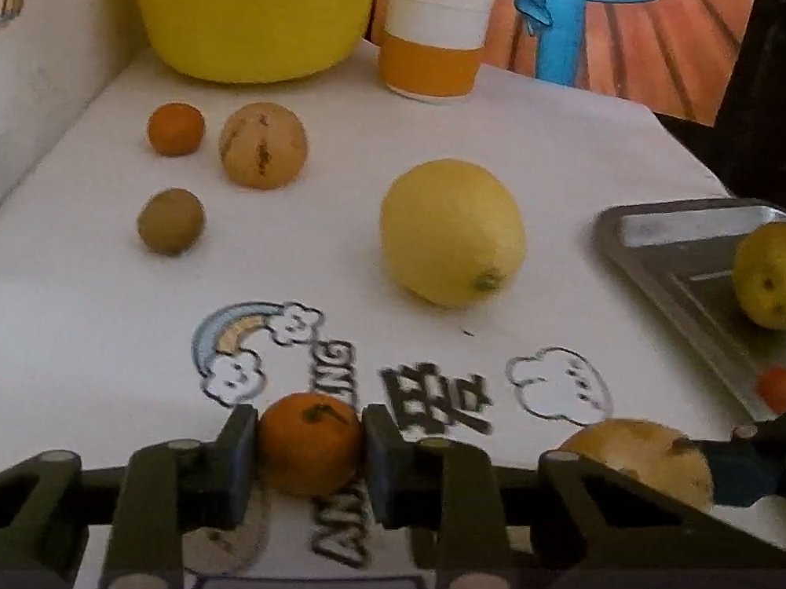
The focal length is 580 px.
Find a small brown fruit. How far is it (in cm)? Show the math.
Pixel: (170, 221)
Opposite edges: (147, 246), (196, 197)
Size in the image = √((196 − 147)² + (246 − 197)²) = 69 px
Actual size ≈ 2.9 cm
Depth = focal length × actual size / size in the image = 580 × 2.9 / 69 = 24.4 cm
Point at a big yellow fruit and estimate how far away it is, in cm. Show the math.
Pixel: (454, 239)
Opposite edges: (433, 161), (469, 304)
Size in the image = √((469 − 433)² + (304 − 161)²) = 147 px
Actual size ≈ 5.5 cm
Depth = focal length × actual size / size in the image = 580 × 5.5 / 147 = 21.7 cm
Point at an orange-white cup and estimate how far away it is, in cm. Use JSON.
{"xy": [436, 1], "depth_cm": 36.4}
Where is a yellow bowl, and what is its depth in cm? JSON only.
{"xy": [227, 26], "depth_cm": 34.1}
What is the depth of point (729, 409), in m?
0.187
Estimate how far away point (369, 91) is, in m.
0.417
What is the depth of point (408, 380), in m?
0.194
